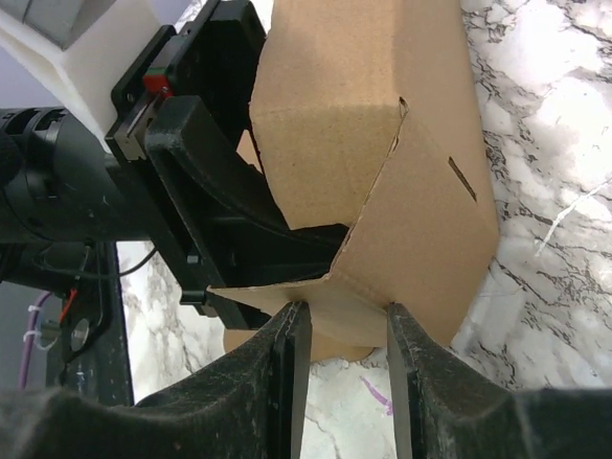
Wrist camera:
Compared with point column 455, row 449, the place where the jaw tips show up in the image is higher.
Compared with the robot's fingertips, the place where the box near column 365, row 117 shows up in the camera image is higher.
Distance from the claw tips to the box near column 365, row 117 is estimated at 0.061 m.
